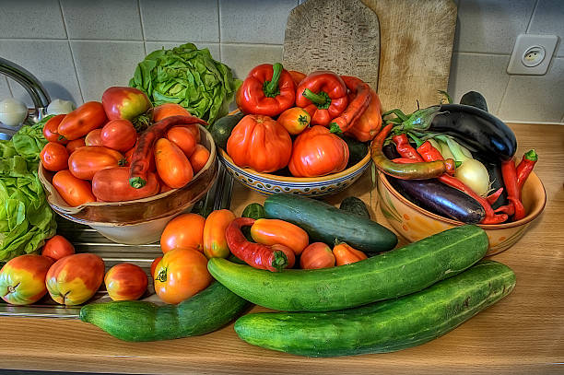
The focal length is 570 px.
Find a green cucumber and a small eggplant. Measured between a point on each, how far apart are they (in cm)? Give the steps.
Green cucumber: pixel (357, 275), depth ≈ 70.1 cm
Small eggplant: pixel (440, 199), depth ≈ 79.3 cm
Gap across the image ≈ 15.8 cm
Depth gap = 79.3 - 70.1 = 9.2 cm
Straight-line distance = sqrt(gap across the image^2 + depth gap^2) = sqrt(15.8^2 + 9.2^2) = 18.3 cm
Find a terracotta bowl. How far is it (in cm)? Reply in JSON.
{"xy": [138, 210], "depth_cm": 77.7}
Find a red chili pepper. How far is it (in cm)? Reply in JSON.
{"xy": [405, 168], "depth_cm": 80.3}
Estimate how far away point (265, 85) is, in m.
0.916
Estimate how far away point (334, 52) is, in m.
1.072
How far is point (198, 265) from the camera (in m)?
0.754
